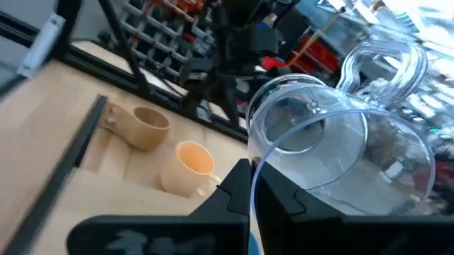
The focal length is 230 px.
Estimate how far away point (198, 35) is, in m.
2.12
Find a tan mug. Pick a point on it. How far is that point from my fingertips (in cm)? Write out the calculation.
Where the fingertips would meet: at (250, 167), depth ~ 10.9 cm
Tan mug: at (137, 123), depth ~ 46.0 cm
Forward = object depth - fingertip depth = 46.0 - 10.9 = 35.1 cm
Right of the fingertips ~ -19.2 cm
Down from the fingertips ~ -2.8 cm
Straight-line distance = sqrt(forward**2 + right**2 + down**2) = sqrt(35.1**2 + (-19.2)**2 + (-2.8)**2) = 40.1 cm
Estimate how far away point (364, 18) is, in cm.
438.2
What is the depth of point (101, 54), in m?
0.66
